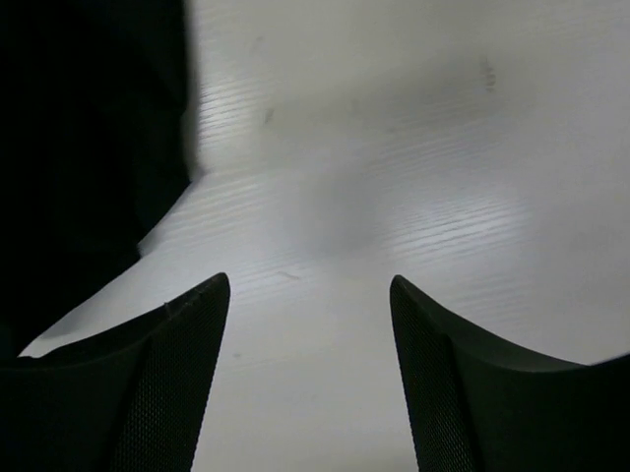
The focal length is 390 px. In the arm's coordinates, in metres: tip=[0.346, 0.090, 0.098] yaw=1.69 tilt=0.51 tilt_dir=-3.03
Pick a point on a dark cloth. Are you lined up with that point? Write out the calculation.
Dark cloth: pixel (94, 69)
Where the gripper would land: (314, 215)
Error right in the image ≈ -0.106 m
Error up in the image ≈ 0.080 m
Image right, in the arm's axes = (cos(yaw), sin(yaw)) = (cos(1.69), sin(1.69)) = (-0.119, 0.993)
Image up, in the arm's axes = (-sin(yaw), cos(yaw)) = (-0.993, -0.119)
Move = error right × image right + error up × image up = -0.106 × (-0.119, 0.993) + 0.080 × (-0.993, -0.119) = (-0.067, -0.115) m
Goal = tip + move = (0.346, 0.090) + (-0.067, -0.115) = (0.279, -0.025) m
Distance to move = √((-0.067)² + (-0.115)²) = 0.133 m
Lined up (within 0.02 m)? 0.133 ≥ 0.02, so no
